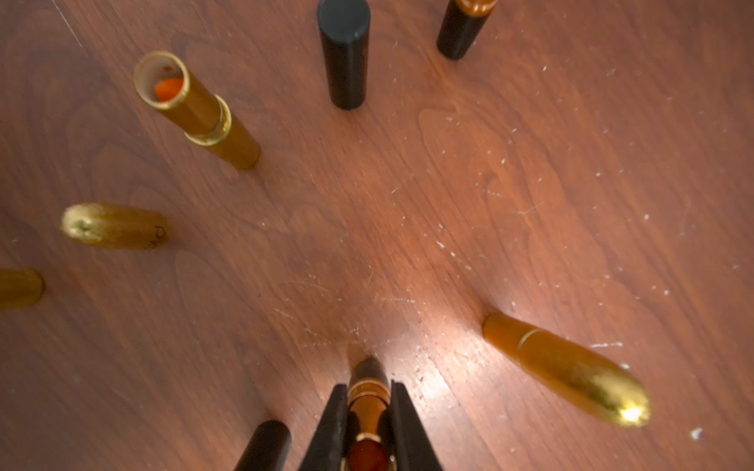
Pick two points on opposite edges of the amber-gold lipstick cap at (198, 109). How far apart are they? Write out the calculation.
Actual span ≈ 1.6 cm
Endpoints: (182, 129), (212, 94)
Apparent span = √((212 − 182)² + (129 − 94)²) = 46 px
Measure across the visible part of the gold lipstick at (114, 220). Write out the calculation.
Actual span ≈ 1.8 cm
Endpoints: (111, 247), (117, 204)
Apparent span = √((117 − 111)² + (247 − 204)²) = 43 px
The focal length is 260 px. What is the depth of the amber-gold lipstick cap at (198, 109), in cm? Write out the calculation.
Distance = focal length × actual span / apparent span = 260 × 1.6 / 46 = 9.0 cm
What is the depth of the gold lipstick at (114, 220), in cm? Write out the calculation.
Distance = focal length × actual span / apparent span = 260 × 1.8 / 43 = 10.9 cm
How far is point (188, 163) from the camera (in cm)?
13.9
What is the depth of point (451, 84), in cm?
14.7
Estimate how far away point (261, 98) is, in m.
0.141
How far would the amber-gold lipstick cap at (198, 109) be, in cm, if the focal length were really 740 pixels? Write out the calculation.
Distance = focal length × actual span / apparent span = 740 × 1.6 / 46 = 25.7 cm
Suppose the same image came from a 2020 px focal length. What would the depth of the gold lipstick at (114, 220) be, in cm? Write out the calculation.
Distance = focal length × actual span / apparent span = 2020 × 1.8 / 43 = 84.6 cm
